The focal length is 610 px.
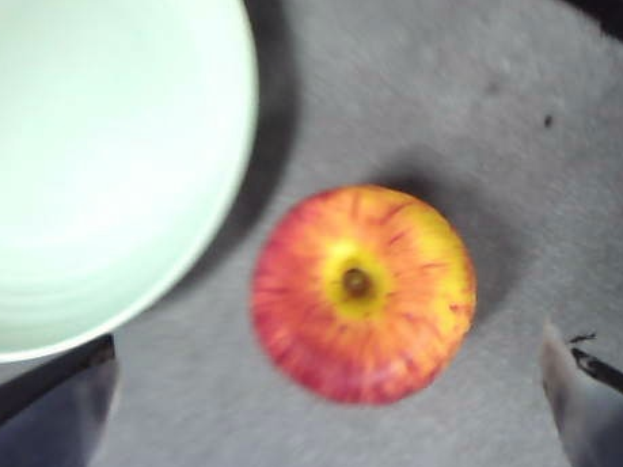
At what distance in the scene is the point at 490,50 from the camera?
0.786 feet

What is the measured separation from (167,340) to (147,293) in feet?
0.111

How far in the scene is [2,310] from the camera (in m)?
0.252

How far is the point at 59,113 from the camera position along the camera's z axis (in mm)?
261

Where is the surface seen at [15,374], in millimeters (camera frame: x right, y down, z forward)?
(-123, 59, 261)

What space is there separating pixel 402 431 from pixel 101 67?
192 millimetres

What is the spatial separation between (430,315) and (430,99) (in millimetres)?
103

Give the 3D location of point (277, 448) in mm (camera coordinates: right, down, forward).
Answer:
(-13, 85, 244)

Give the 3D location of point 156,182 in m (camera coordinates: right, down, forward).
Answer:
(-0.063, -0.021, 0.251)

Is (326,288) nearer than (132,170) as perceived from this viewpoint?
Yes

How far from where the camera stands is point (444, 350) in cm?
17.9

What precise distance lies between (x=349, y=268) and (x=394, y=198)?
26 millimetres

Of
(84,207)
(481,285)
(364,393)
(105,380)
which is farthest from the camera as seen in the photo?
(84,207)

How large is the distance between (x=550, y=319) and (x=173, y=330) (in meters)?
0.149

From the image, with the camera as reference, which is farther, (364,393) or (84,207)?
(84,207)

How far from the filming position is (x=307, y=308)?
0.182m

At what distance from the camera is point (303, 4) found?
0.252 metres

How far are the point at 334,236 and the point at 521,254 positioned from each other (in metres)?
0.089

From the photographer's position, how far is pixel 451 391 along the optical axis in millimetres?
235

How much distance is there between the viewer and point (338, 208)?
0.613ft

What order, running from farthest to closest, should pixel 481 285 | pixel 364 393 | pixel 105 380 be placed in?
pixel 481 285 > pixel 364 393 > pixel 105 380

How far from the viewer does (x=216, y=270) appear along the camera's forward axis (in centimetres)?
25.2

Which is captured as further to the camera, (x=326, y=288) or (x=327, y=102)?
(x=327, y=102)
